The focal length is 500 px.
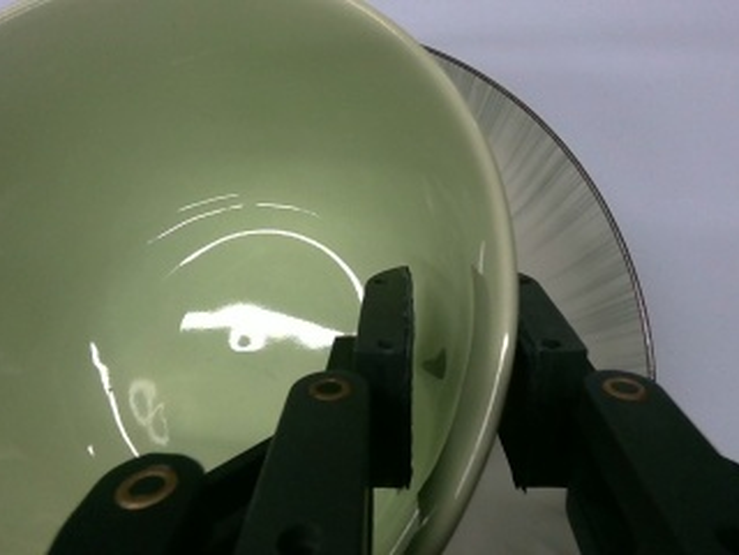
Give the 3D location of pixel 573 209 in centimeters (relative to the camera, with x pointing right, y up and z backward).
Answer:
(4.9, 1.6, -11.6)

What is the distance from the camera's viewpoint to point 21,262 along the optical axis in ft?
0.39

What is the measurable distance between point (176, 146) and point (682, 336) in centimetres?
13.4

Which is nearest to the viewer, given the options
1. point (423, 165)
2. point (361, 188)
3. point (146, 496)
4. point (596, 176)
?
point (146, 496)

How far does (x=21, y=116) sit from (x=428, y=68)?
0.08 metres

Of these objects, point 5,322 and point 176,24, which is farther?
point 5,322

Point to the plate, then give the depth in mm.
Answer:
(576,218), 116 mm

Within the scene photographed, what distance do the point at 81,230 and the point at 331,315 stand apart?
0.06 m

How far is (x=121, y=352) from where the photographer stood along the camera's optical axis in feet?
0.40

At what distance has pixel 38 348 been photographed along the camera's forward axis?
110 mm

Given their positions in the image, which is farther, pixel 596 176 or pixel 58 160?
pixel 596 176

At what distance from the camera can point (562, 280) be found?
0.12 metres

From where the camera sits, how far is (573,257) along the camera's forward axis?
117 mm

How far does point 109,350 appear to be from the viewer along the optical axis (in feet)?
0.40

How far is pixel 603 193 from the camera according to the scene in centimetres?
13.9

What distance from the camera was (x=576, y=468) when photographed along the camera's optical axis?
0.07 meters

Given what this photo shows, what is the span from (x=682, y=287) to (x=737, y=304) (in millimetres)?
14

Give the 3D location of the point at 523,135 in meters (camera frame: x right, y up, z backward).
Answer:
(0.039, 0.036, -0.123)
